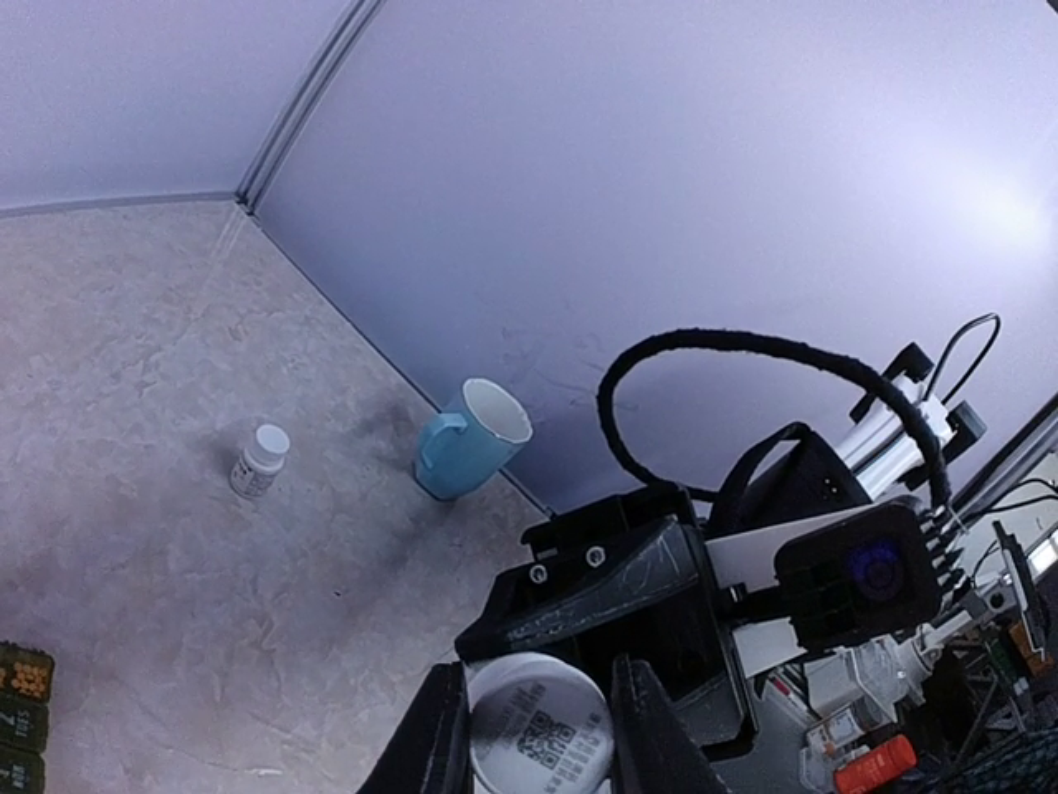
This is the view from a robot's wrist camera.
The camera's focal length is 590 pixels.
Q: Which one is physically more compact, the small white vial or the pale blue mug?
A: small white vial
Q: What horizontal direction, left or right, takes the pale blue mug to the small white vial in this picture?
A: left
